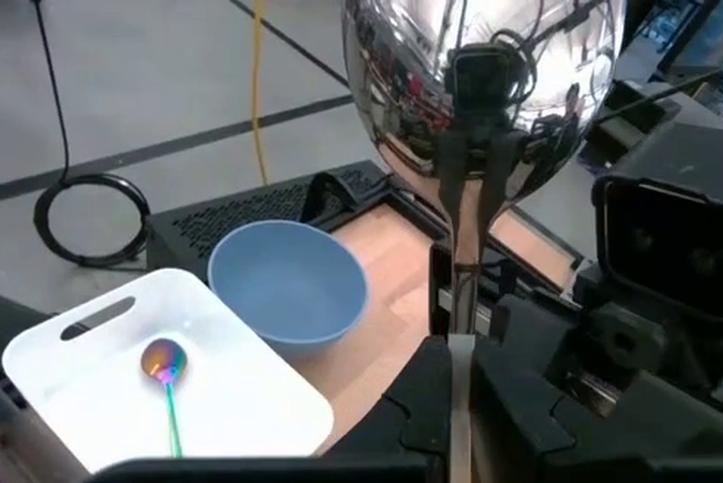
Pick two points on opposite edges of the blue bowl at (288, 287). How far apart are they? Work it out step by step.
Actual size: about 14.7 cm
Edge pixels: (236, 229), (346, 332)
Apparent size = sqrt((346 - 236)^2 + (332 - 229)^2) = 151 px
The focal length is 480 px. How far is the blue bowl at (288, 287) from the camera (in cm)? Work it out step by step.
Depth = focal length * actual size / apparent size = 480 * 14.7 / 151 = 46.7 cm
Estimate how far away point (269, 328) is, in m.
0.471
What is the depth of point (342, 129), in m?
2.386
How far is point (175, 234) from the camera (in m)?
0.864
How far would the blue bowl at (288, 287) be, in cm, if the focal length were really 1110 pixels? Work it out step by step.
Depth = focal length * actual size / apparent size = 1110 * 14.7 / 151 = 108.1 cm
